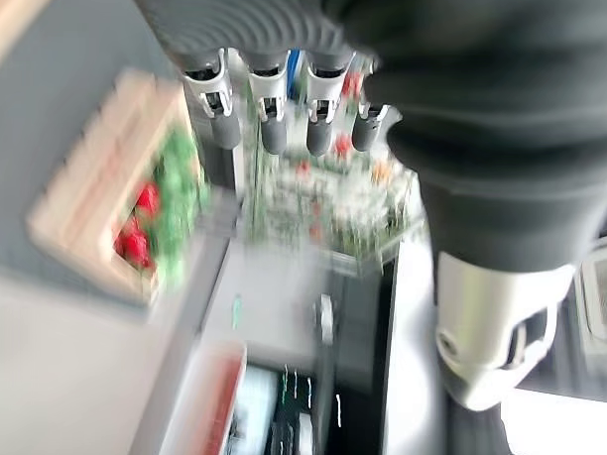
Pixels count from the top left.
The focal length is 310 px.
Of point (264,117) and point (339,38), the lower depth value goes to point (339,38).
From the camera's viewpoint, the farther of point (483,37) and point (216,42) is point (216,42).
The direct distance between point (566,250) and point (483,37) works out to 6.1 cm.
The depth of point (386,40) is 5.9 cm.
